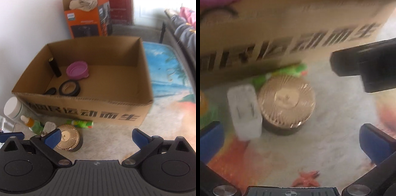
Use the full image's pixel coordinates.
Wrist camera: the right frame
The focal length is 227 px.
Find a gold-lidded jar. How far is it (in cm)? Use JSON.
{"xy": [287, 104], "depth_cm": 21.2}
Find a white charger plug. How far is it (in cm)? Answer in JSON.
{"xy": [244, 112], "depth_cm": 19.8}
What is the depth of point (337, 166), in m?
0.23
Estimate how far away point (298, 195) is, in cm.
6.1
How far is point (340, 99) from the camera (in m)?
0.27
